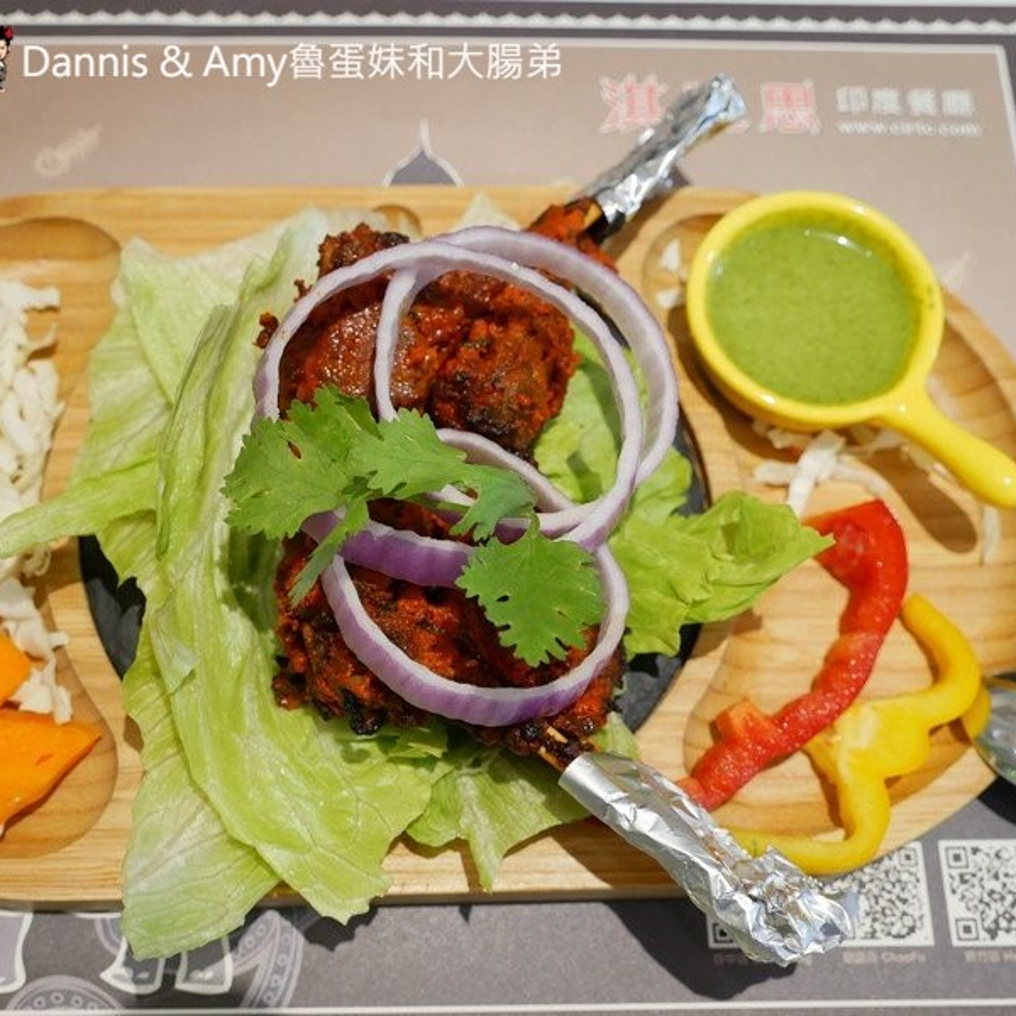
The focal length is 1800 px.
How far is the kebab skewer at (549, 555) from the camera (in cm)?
41.3
